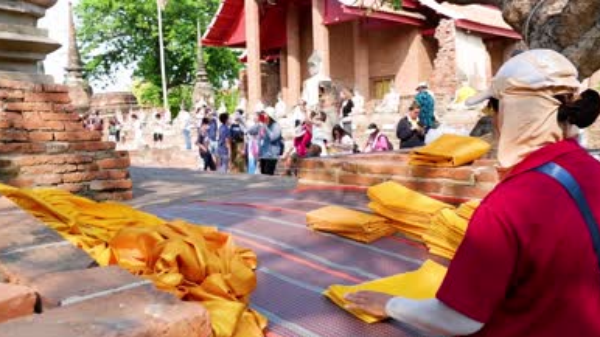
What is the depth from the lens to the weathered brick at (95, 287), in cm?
152.0
